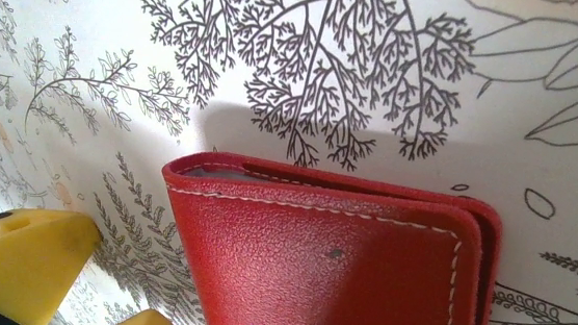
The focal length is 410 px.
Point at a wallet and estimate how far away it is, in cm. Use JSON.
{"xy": [361, 275], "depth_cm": 6.8}
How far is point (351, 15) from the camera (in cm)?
5.7
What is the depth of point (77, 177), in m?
0.141
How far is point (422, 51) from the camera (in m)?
0.053
